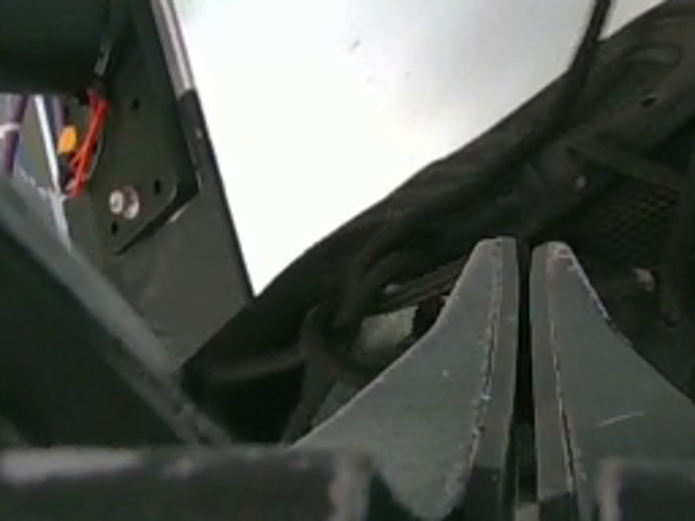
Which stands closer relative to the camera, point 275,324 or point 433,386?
point 433,386

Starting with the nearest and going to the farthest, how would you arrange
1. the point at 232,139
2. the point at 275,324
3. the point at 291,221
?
the point at 275,324 → the point at 291,221 → the point at 232,139

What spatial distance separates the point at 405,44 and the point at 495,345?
26.6 centimetres

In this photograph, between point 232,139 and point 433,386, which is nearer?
point 433,386

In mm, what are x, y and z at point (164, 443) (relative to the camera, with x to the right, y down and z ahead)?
(-33, 33, 209)

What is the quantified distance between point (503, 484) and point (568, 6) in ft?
0.82

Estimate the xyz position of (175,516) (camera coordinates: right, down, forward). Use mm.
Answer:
(-5, 8, 36)

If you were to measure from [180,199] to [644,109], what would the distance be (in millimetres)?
302

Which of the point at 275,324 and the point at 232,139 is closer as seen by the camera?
the point at 275,324

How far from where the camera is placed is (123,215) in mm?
491

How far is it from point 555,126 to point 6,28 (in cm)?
31.4

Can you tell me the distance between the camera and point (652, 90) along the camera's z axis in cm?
18.5

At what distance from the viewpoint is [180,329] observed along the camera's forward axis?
468mm

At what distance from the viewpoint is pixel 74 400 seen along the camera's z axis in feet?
0.67

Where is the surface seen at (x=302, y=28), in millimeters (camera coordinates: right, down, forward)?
(-17, -87, 401)

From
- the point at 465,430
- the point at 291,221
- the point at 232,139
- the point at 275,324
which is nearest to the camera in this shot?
the point at 465,430

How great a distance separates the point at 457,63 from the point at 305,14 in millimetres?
85

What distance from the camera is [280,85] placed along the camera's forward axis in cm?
41.3

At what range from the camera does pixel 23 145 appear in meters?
0.58

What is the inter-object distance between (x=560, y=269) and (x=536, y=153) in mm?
71

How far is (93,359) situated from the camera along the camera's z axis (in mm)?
203

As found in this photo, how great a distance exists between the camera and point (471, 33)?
33.2 cm

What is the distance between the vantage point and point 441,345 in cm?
10.4
